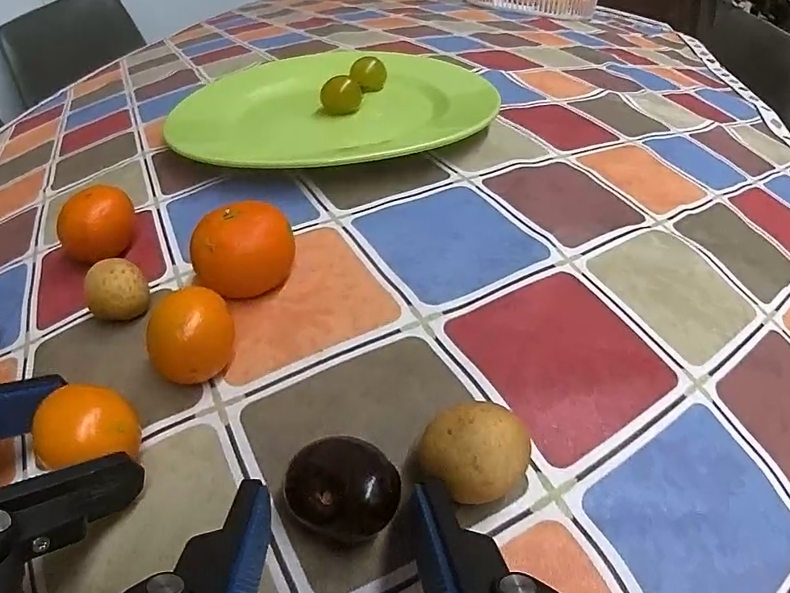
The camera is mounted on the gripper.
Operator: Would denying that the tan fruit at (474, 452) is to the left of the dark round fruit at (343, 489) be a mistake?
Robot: No.
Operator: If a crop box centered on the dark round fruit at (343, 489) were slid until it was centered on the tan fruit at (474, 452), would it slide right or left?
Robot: Right.
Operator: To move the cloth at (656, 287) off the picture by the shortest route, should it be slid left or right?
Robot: Right.
